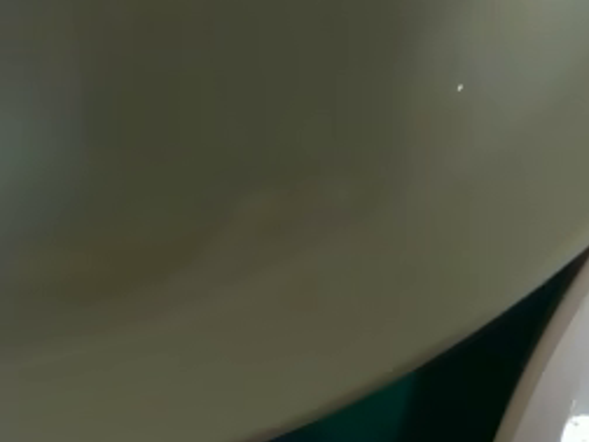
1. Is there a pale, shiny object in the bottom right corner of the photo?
Yes, a pale, shiny object with a curved edge is in the bottom right corner.
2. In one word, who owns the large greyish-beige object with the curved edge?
I can't tell who owns it, because a photo like this doesn't show ownership.
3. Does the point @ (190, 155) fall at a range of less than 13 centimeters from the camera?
Yes
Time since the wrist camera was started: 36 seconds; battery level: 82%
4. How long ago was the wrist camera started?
The wrist camera was started 36 seconds ago.
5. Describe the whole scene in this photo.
A smooth, greyish-beige surface with a curved edge fills most of the view. Part of a paler, glossy curved object shows at the lower right, and a dark green area is visible between the two.
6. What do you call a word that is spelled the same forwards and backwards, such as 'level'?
A word spelled the same forwards and backwards is called a palindrome.
